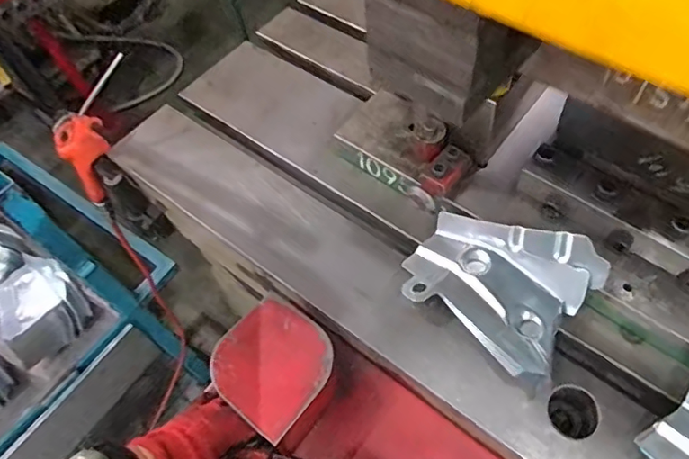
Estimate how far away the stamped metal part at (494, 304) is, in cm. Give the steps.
Endpoints: (402, 263), (550, 373)
Actual size ≈ 20.6 cm
Size in the image = √((550 − 402)² + (373 − 263)²) = 184 px
Focal length ≈ 520 px
Depth = focal length × actual size ÷ size in the image = 520 × 20.6 ÷ 184 = 58.2 cm
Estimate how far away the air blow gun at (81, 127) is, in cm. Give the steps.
Endpoints: (117, 53), (99, 206)
Actual size ≈ 21.4 cm
Size in the image = √((117 − 99)² + (206 − 53)²) = 154 px
Depth = focal length × actual size ÷ size in the image = 520 × 21.4 ÷ 154 = 72.3 cm
